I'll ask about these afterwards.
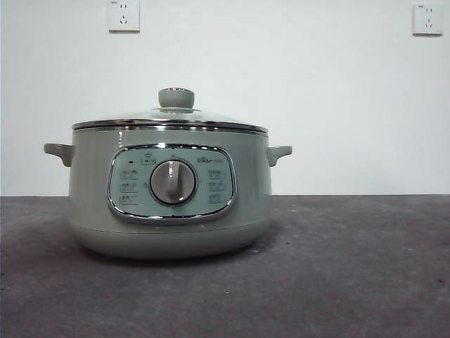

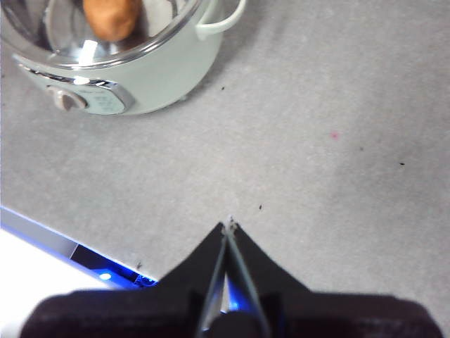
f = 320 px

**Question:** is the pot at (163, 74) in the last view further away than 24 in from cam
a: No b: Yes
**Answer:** a: No

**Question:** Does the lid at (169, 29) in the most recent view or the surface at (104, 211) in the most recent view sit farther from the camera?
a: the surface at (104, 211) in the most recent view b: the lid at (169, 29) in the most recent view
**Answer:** a: the surface at (104, 211) in the most recent view

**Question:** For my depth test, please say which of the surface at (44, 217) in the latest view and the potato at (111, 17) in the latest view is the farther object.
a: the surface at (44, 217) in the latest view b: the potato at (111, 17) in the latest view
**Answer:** a: the surface at (44, 217) in the latest view

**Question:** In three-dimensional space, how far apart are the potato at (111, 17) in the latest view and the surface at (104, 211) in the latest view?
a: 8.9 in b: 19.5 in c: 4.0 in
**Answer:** a: 8.9 in

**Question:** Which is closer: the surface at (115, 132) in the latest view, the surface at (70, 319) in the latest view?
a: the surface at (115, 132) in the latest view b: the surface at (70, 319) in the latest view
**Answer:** b: the surface at (70, 319) in the latest view

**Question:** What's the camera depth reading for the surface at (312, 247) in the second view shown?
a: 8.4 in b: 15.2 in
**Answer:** b: 15.2 in

